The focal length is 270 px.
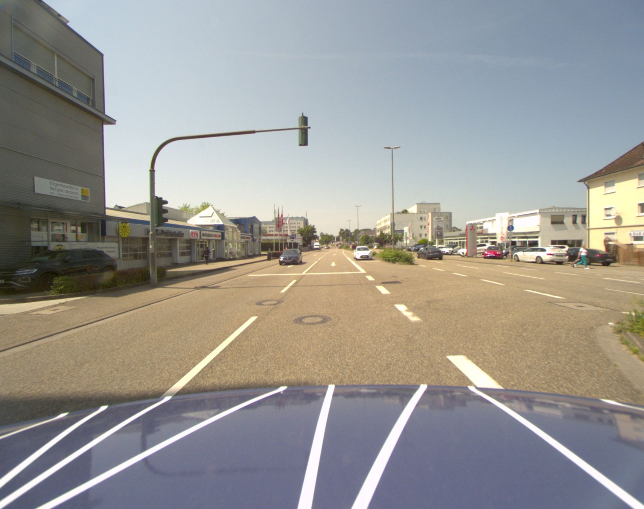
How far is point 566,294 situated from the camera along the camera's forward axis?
28.7ft

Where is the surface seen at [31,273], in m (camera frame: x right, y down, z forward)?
(-10.35, 0.68, 10.16)

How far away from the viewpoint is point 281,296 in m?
9.39

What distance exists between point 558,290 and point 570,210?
4096cm

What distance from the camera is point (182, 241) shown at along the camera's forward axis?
29.8 metres

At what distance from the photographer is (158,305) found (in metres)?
8.37

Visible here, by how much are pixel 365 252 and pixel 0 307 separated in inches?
951

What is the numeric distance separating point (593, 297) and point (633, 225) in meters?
29.5

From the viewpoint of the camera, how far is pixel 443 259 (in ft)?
95.7

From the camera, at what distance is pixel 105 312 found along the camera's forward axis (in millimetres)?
7439

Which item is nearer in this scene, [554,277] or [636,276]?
[554,277]

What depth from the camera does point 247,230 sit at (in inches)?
1870

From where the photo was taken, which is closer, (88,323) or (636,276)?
(88,323)

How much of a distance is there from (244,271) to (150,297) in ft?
29.4

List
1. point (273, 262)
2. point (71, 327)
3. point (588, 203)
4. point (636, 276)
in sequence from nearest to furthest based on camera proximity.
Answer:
point (71, 327), point (636, 276), point (273, 262), point (588, 203)

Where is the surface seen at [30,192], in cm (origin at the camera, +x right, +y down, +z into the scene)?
(-1414, -302, 1372)

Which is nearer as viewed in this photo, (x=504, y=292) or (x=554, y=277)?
(x=504, y=292)

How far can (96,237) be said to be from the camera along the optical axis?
17500 mm

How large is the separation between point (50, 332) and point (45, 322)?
98cm

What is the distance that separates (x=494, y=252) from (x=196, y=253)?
109 feet

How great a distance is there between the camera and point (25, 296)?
1026cm

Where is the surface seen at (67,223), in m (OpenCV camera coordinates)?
(-14.38, -1.77, 15.99)

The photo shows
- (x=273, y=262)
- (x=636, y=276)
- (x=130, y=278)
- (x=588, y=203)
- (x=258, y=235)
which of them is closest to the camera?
(x=130, y=278)
